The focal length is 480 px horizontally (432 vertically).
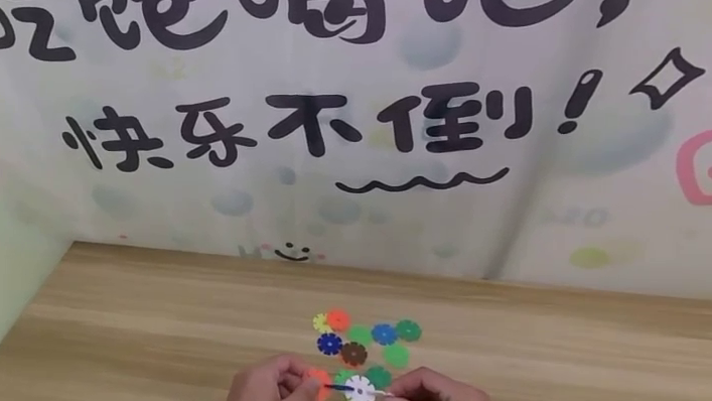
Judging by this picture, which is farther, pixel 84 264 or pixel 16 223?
pixel 84 264

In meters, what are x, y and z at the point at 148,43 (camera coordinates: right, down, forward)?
(-0.215, -0.179, 0.456)

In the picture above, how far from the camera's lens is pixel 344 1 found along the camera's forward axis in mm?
440

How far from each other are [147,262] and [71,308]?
131 millimetres

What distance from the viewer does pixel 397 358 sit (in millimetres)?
667

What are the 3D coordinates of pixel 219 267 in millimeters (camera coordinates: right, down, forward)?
(-215, 117, 753)

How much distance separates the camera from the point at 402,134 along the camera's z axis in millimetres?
560

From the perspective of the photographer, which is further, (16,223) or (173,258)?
(173,258)

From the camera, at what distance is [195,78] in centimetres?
50.1

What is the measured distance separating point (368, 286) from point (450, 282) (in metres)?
0.121

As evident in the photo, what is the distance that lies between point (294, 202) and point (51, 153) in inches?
13.17

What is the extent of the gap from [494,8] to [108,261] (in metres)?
0.678

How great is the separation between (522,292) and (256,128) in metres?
0.462

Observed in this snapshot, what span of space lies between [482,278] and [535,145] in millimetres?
277

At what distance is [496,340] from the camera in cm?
69.8

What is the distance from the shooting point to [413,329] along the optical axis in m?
0.700

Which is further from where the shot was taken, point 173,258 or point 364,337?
point 173,258

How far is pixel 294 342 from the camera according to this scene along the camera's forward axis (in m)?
0.669

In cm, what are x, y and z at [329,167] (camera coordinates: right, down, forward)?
(-3.4, -4.5, 60.8)

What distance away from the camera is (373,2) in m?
0.439

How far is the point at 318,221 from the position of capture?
701 millimetres
